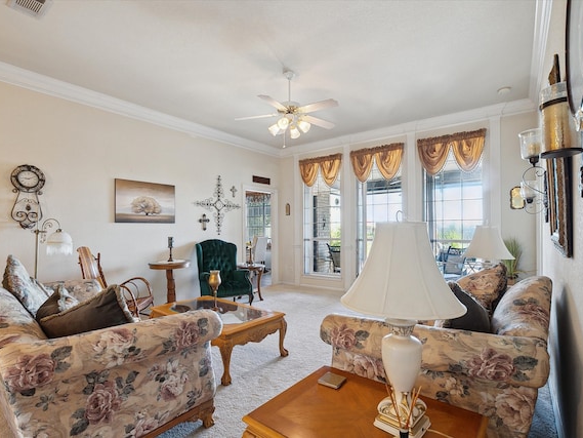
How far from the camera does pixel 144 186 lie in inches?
176

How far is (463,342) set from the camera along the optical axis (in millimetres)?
1362

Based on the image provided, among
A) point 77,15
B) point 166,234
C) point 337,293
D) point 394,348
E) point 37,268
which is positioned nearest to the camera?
point 394,348

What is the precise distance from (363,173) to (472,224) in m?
1.94

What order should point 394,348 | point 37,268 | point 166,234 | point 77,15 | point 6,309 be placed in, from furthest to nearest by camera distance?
point 166,234, point 37,268, point 77,15, point 6,309, point 394,348

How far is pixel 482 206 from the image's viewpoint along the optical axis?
481 cm

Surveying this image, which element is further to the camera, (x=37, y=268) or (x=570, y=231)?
(x=37, y=268)

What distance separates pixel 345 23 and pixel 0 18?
9.43 ft

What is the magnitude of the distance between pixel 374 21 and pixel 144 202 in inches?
143

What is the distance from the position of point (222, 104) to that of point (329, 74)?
1.59 m

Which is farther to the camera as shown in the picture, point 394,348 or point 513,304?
point 513,304

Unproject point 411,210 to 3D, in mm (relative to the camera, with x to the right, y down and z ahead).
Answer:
(2006, -137, 5331)

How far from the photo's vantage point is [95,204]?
13.0 ft

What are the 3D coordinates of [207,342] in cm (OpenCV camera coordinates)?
(-52, 75, 191)

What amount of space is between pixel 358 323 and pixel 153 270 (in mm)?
3814

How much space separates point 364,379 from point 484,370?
48 cm

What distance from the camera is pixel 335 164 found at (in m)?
6.08

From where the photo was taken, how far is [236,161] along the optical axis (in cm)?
595

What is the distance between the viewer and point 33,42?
2869 mm

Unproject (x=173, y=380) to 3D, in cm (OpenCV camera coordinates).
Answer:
(-66, 90, 174)

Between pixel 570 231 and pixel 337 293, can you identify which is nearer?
pixel 570 231

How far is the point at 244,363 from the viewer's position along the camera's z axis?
288 centimetres

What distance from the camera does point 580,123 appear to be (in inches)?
33.6
